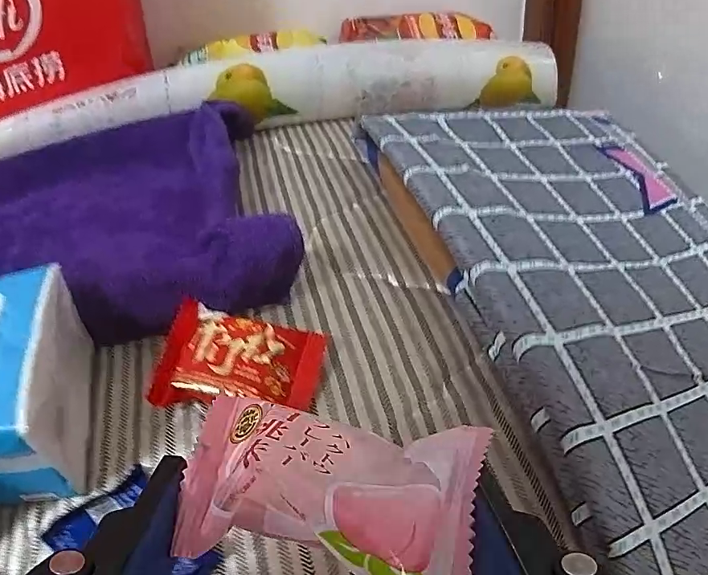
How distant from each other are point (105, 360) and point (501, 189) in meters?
0.24

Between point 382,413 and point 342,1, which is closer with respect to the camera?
point 382,413

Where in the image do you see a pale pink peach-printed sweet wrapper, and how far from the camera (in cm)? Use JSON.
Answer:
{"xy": [338, 492], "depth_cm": 9.8}

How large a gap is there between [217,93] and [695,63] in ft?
1.48

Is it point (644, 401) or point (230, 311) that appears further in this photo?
point (230, 311)

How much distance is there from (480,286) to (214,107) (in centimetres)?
26.0

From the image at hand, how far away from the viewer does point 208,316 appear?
0.22 m

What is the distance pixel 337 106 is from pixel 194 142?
13.1 centimetres

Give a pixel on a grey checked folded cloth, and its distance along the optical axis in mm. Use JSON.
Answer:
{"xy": [620, 307], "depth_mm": 216}

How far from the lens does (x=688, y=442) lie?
0.16 m

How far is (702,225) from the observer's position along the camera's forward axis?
10.88 inches

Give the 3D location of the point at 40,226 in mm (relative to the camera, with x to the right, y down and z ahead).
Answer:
(-230, -51, 312)

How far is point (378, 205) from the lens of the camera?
1.069 ft

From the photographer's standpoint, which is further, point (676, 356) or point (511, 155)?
point (511, 155)

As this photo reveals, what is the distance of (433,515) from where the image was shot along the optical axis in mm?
93

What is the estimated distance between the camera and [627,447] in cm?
15.8

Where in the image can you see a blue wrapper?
[97,512]

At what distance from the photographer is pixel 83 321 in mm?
216

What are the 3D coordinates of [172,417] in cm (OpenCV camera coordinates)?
(-8.1, 5.7, 20.4)

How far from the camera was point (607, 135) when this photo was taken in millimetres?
350
